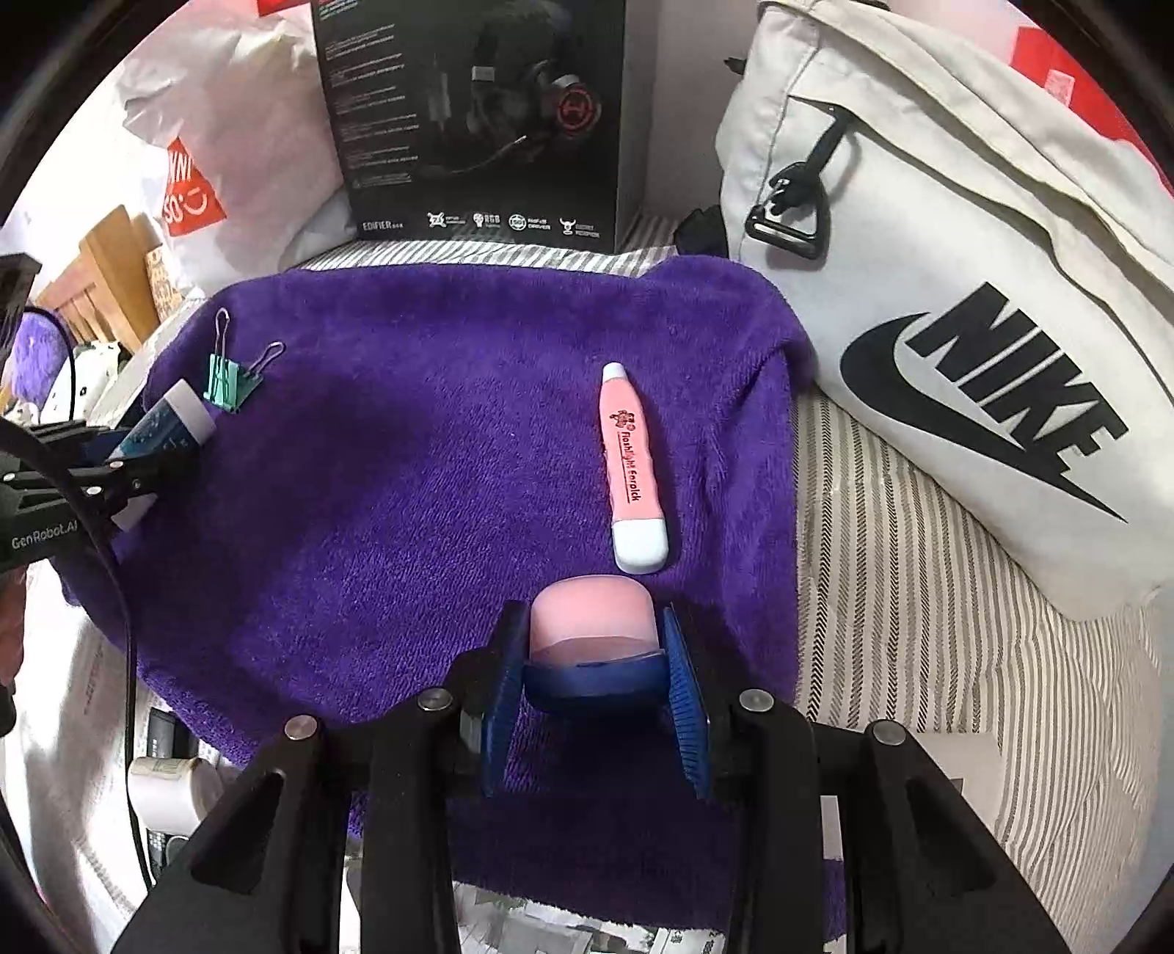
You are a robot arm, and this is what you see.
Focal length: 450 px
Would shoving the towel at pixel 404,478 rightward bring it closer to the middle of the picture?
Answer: yes
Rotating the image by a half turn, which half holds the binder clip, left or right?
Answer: right
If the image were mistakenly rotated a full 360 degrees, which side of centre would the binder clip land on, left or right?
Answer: left
